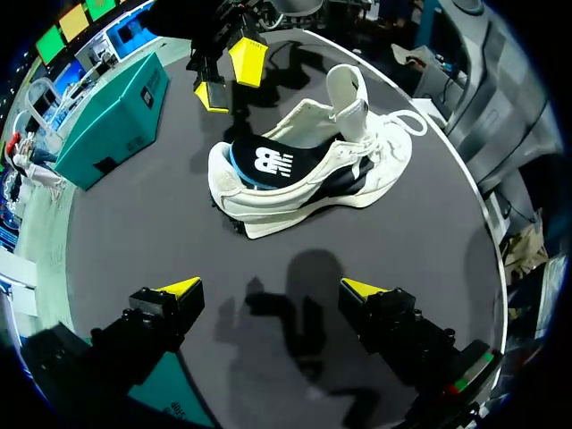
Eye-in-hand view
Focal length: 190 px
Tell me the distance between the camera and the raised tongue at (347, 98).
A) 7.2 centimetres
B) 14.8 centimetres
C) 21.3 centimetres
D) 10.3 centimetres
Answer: B
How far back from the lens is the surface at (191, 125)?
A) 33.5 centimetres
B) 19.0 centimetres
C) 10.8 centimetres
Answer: A
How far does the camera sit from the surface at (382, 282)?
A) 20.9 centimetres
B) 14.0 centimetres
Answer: A
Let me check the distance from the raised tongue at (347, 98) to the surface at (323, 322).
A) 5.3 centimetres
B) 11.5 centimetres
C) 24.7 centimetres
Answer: C
